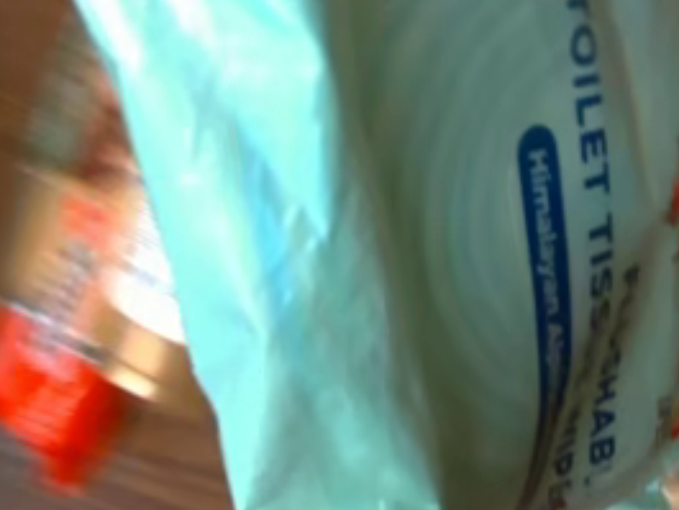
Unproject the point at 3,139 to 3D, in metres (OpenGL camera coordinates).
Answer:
(-0.163, 0.056, -0.414)

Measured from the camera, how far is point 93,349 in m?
0.32

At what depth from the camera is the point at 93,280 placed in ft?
1.07

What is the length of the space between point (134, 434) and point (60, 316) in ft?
0.21

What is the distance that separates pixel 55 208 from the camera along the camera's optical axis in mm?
342

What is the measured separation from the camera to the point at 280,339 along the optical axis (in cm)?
7.9

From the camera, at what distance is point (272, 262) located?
0.258 feet

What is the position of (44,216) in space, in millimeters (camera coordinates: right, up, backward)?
(-120, 15, -345)

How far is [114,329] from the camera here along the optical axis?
0.30 metres

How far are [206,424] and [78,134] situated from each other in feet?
0.41

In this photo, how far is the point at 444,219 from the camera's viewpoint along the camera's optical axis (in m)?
0.08

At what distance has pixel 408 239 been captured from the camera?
3.24 inches

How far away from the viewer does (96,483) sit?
378mm

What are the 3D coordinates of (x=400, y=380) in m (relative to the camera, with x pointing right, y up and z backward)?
(0.006, -0.012, -0.080)
